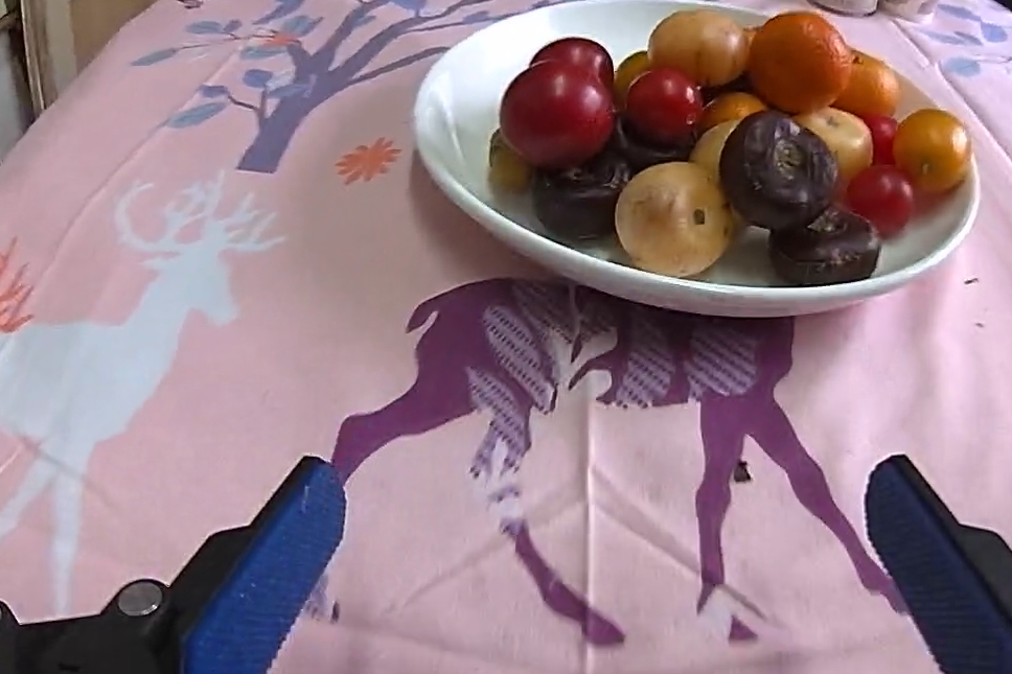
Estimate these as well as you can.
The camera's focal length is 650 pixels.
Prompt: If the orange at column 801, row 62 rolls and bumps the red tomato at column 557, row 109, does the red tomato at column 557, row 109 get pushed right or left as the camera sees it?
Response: Left

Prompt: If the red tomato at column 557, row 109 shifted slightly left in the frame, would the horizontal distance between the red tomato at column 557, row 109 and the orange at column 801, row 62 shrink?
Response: No

